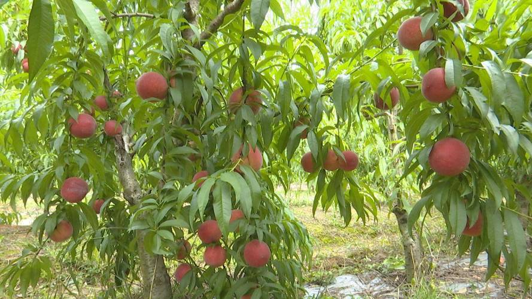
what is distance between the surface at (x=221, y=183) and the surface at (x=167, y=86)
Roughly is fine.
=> 29 centimeters.
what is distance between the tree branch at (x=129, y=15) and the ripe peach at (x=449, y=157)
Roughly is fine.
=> 82 centimeters.
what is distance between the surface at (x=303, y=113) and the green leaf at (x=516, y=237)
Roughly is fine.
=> 55 centimeters.
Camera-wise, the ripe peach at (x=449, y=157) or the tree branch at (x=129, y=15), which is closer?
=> The ripe peach.
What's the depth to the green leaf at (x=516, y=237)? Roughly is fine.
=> 94 centimeters.
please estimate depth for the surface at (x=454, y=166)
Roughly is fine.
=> 92 centimeters.
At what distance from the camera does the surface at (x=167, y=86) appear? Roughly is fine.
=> 114 centimeters.
